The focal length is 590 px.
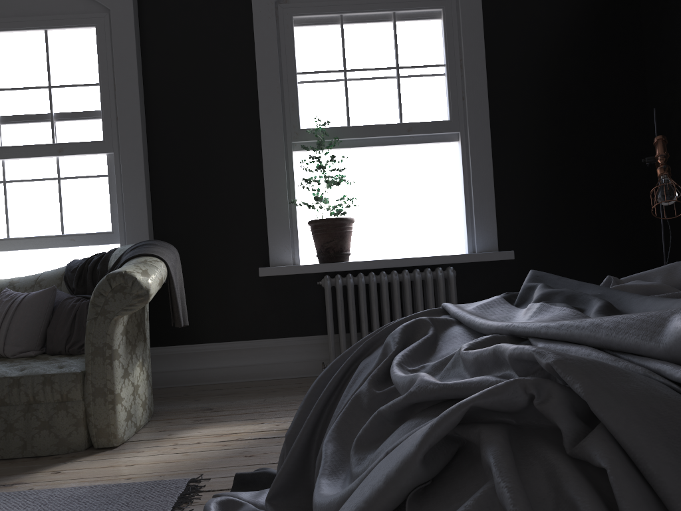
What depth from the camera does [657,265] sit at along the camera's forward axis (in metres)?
4.95

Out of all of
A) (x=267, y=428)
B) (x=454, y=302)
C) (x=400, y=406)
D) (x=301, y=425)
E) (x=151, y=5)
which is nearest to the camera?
(x=400, y=406)

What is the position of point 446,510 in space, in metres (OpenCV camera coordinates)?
(0.15, 0.34, 0.84)

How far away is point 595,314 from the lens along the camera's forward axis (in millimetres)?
1514

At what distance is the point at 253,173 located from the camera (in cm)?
482

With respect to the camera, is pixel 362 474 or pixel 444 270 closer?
pixel 362 474

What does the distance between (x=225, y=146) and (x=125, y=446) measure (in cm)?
256

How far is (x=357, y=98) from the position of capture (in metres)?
4.77

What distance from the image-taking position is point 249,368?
4.78m

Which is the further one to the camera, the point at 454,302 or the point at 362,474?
the point at 454,302

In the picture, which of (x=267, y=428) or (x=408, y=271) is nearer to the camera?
(x=267, y=428)

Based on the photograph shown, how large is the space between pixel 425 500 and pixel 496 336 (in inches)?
22.2

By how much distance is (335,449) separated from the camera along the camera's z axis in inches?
55.1

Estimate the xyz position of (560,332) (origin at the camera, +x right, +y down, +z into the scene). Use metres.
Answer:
(0.44, 0.13, 1.18)

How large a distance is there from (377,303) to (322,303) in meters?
0.56

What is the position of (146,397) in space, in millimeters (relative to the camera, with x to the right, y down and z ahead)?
(-1188, 798, 3612)

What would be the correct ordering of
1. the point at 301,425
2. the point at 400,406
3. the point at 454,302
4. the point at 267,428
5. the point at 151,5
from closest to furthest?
the point at 400,406 < the point at 301,425 < the point at 267,428 < the point at 454,302 < the point at 151,5

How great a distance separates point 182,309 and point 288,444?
1896mm

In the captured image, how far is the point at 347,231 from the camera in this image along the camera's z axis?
4569 mm

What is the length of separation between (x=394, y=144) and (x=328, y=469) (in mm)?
3808

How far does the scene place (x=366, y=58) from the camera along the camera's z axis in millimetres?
4771

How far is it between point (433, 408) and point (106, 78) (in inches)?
175

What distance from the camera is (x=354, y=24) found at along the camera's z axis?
4.76 meters
